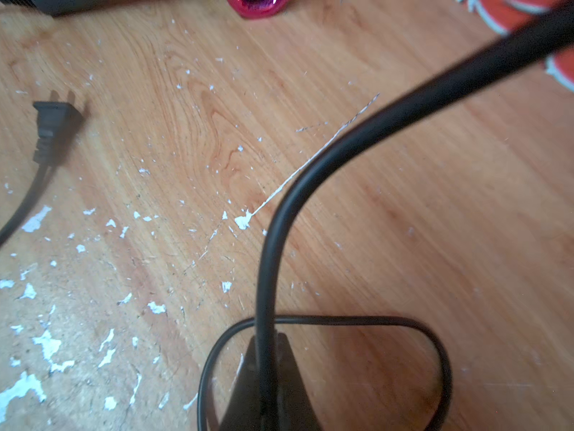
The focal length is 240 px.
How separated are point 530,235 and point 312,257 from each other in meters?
0.18

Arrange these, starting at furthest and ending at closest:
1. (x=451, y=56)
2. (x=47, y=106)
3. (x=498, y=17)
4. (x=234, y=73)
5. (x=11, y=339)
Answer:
1. (x=498, y=17)
2. (x=451, y=56)
3. (x=234, y=73)
4. (x=47, y=106)
5. (x=11, y=339)

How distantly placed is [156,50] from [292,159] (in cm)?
16.2

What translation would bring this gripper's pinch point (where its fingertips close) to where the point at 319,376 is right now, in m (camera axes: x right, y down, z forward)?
(0.026, 0.044, 0.056)

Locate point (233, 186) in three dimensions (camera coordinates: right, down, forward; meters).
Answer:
(-0.042, -0.021, 0.183)

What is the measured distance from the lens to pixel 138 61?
20.6cm

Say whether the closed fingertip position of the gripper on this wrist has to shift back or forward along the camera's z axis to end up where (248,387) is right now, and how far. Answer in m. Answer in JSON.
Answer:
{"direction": "back", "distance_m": 0.028}

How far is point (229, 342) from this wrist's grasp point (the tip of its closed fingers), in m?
0.07

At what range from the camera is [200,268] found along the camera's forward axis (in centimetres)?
16.0

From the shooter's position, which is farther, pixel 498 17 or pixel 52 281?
pixel 498 17

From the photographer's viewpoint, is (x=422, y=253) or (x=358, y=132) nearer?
(x=358, y=132)

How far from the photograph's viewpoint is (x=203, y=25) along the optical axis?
9.12 inches

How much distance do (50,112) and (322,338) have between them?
0.24 metres

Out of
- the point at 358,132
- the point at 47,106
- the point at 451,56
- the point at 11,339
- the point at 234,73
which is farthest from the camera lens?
the point at 451,56

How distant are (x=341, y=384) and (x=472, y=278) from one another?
122 mm

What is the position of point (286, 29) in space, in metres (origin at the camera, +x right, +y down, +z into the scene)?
(-0.001, -0.180, 0.247)

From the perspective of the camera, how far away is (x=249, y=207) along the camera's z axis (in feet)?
0.59

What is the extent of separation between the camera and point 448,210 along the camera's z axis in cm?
20.6

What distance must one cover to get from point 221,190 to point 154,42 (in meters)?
0.16

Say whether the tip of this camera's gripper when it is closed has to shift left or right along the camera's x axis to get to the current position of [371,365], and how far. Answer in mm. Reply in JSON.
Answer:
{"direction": "right", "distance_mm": 60}

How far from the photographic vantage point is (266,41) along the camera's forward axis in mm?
237

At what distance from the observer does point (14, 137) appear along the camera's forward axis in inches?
6.59

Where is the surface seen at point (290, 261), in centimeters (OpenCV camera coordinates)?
(0.2, 3.0, 17.2)

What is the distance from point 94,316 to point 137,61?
0.20 metres

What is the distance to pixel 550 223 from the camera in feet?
0.71

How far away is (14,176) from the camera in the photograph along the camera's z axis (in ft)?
0.52
